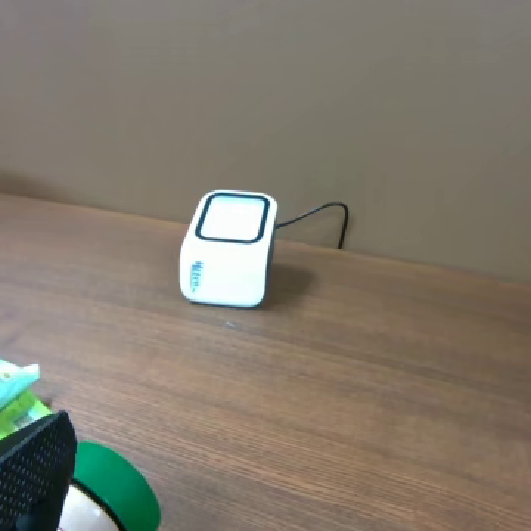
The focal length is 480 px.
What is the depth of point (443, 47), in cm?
51.6
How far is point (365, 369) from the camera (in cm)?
41.8
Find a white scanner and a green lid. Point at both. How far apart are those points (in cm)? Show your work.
White scanner: at (226, 255), depth ≈ 47.9 cm
Green lid: at (108, 477), depth ≈ 22.8 cm
Gap across the image ≈ 11.2 cm
Depth gap = 47.9 − 22.8 = 25.1 cm
Distance = √(gap across the image² + depth gap²) = √(11.2² + 25.1²) = 27.5 cm
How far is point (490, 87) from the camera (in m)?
0.52
